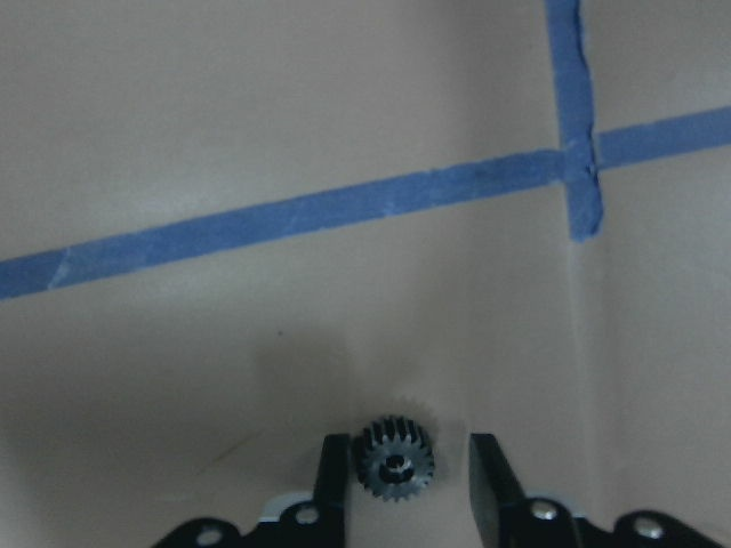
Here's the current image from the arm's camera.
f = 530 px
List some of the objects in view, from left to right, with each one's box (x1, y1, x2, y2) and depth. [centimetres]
- blue tape: [0, 151, 563, 299]; 14.0 cm
- small metal gear: [354, 416, 434, 501]; 15.5 cm
- blue tape: [545, 0, 603, 241]; 13.7 cm
- blue tape: [599, 107, 731, 169]; 14.2 cm

